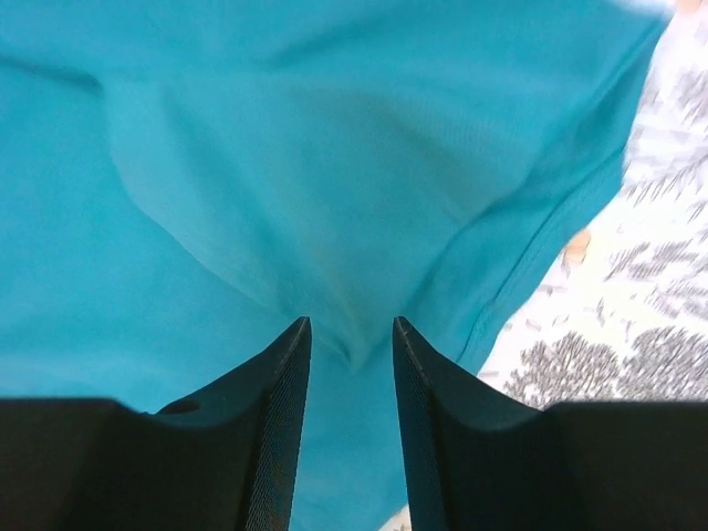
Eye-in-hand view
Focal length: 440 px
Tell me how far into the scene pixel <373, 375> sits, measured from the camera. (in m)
roughly 0.214 m
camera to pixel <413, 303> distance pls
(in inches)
roughly 7.9 in
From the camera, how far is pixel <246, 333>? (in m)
roughly 0.216 m
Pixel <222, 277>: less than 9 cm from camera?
no
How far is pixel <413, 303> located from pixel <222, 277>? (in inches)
roughly 3.6 in
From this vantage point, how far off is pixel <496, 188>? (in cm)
roughly 17.7 cm
